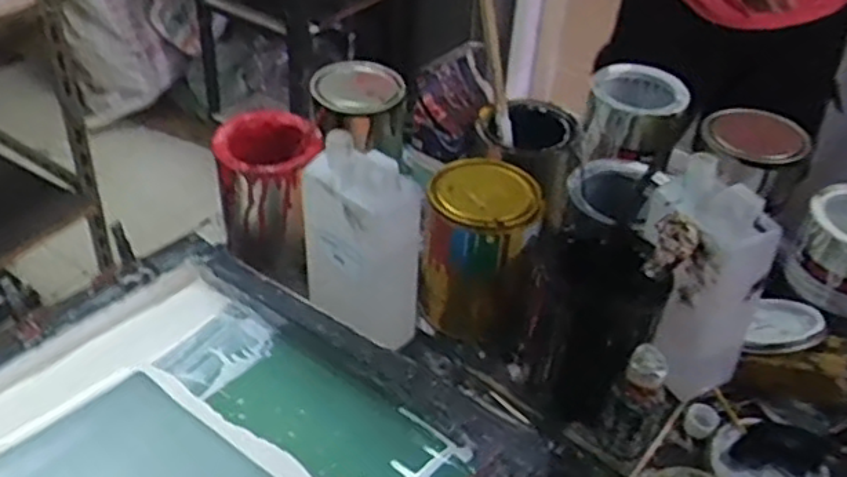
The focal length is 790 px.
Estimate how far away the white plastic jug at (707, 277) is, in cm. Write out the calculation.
Opposite edges: (744, 184), (671, 393)
True size ≈ 19.5 cm
Apparent size = √((744 − 671)² + (393 − 184)²) = 221 px
Distance from the camera = focal length × true size / apparent size = 790 × 19.5 / 221 = 69.7 cm
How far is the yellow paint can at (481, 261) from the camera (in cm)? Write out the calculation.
Opposite edges: (490, 158), (462, 341)
True size ≈ 18.3 cm
Apparent size = √((490 − 462)² + (341 − 158)²) = 185 px
Distance from the camera = focal length × true size / apparent size = 790 × 18.3 / 185 = 78.1 cm
